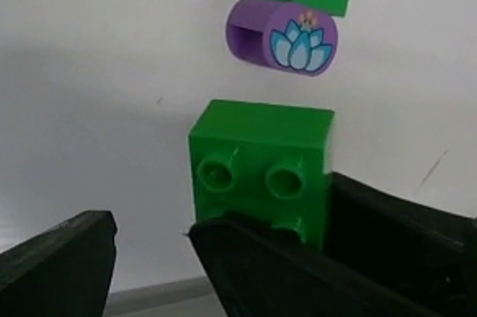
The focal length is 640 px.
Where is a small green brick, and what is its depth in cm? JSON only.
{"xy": [257, 152], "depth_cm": 14.4}
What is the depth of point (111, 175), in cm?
33.3
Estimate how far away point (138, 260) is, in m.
0.363
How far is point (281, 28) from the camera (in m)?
0.351
